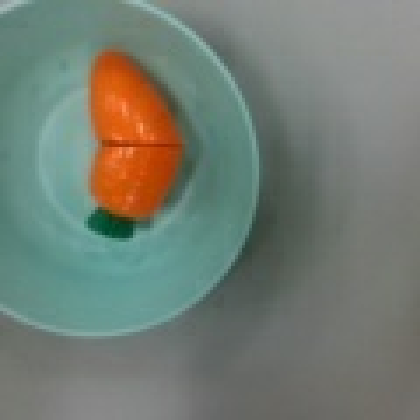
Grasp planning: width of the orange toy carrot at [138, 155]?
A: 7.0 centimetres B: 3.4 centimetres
B

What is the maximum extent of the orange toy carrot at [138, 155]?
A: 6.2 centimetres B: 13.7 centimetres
A

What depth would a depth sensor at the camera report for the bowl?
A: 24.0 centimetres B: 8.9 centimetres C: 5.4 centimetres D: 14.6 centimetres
A

